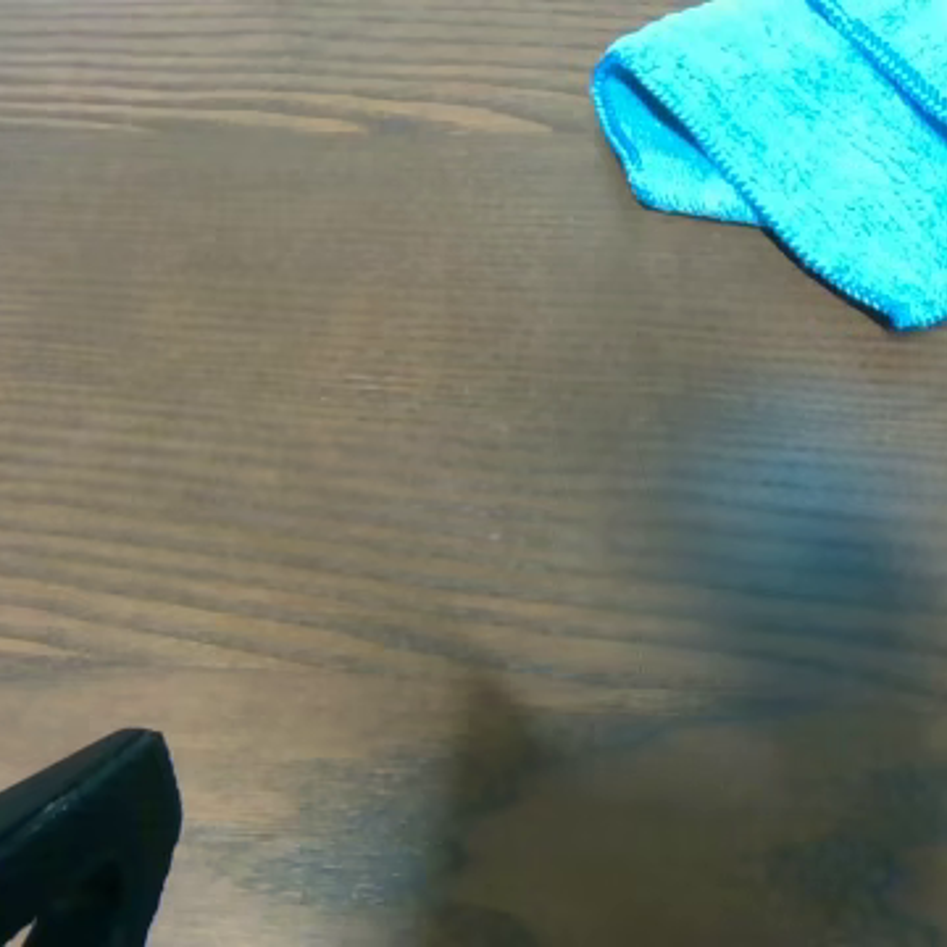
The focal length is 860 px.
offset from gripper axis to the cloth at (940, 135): 10.7cm to the right, then 5.3cm up
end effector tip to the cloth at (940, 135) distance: 22.2cm
